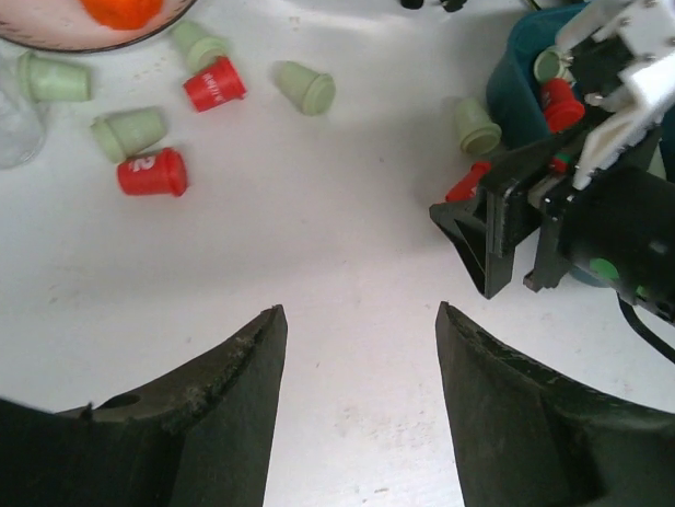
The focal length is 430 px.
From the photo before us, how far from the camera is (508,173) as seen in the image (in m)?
0.199

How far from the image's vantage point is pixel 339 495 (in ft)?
0.956

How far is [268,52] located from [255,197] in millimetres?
138

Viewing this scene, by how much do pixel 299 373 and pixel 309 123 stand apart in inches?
8.07

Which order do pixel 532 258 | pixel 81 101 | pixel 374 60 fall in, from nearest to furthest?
1. pixel 81 101
2. pixel 532 258
3. pixel 374 60

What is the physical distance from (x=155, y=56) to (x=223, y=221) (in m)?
0.157

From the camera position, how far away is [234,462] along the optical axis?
0.296 feet

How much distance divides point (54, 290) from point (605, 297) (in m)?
0.437

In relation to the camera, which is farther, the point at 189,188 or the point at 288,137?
the point at 288,137

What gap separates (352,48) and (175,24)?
153 millimetres

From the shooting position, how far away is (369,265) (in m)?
0.339

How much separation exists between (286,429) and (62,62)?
1.034 ft

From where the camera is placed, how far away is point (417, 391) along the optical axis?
0.319 metres

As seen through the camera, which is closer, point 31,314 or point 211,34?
point 31,314

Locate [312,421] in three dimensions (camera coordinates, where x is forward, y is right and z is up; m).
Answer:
(0.301, -0.018, -0.118)

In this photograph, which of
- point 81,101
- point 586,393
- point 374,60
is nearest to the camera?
point 586,393

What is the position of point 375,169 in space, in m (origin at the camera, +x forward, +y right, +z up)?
(0.363, 0.032, 0.071)

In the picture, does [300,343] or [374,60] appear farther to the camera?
[374,60]

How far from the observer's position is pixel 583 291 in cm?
36.7

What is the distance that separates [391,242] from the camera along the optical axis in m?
0.348

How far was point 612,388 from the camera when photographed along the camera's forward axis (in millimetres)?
348

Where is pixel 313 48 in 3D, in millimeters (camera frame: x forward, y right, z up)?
(384, -22, 184)

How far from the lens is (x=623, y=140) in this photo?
0.181 meters
